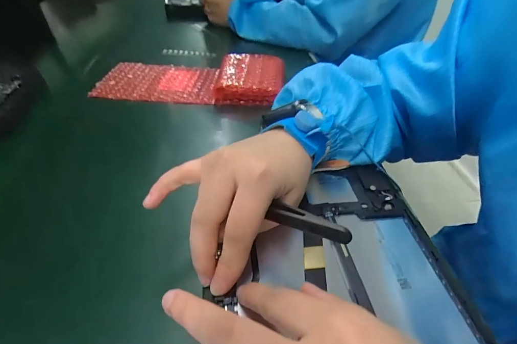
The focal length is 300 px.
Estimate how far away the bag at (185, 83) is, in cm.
43.9
